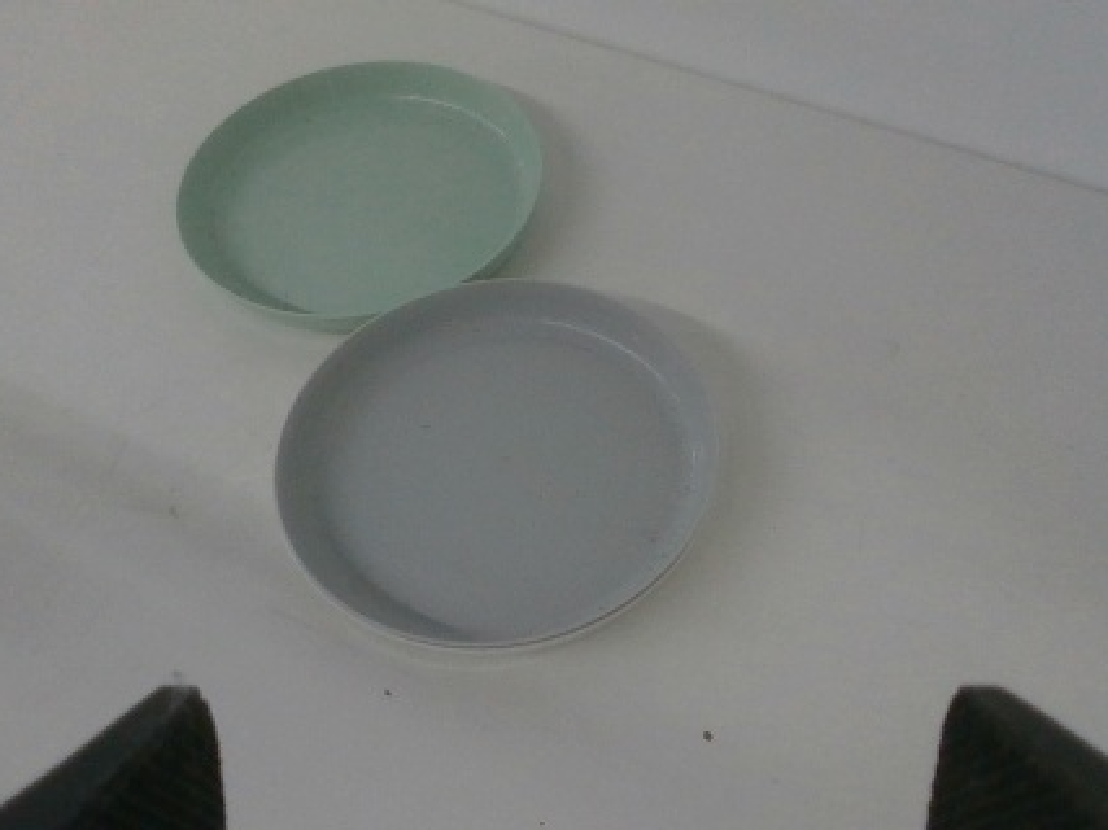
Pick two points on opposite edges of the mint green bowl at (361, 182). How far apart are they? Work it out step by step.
Physical size ≈ 18.3 cm
Opposite edges: (190, 256), (527, 123)
Apparent size = sqrt((527 - 190)^2 + (256 - 123)^2) = 362 px
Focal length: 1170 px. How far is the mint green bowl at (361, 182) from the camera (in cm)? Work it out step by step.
Depth = focal length * physical size / apparent size = 1170 * 18.3 / 362 = 59.1 cm
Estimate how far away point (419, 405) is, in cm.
52.7
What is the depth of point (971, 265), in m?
0.549
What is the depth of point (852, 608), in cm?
45.8
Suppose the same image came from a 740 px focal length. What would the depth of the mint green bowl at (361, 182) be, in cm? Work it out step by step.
Depth = focal length * physical size / apparent size = 740 * 18.3 / 362 = 37.4 cm
